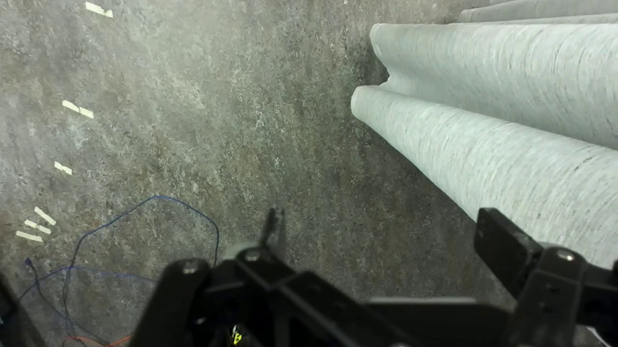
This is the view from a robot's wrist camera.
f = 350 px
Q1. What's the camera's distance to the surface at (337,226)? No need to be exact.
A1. The surface at (337,226) appears at a camera distance of 1.7m.

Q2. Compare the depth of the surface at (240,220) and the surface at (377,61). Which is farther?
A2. Of the surface at (240,220) and the surface at (377,61), the camera is farther from the surface at (240,220).

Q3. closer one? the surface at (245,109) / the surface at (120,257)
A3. Checking the surface at (245,109) against the surface at (120,257), the one with less depth is the surface at (245,109).

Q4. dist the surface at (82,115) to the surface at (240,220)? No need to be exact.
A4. The estimated distance from the surface at (240,220) to the surface at (82,115) is 0.8m.

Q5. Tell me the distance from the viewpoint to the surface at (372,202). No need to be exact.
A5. From the lens, the surface at (372,202) is about 1.6m away.

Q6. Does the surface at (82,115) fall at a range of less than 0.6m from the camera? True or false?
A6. False.

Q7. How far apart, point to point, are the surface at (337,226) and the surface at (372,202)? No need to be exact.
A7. distance from the surface at (337,226) to the surface at (372,202) is roughly 0.2m

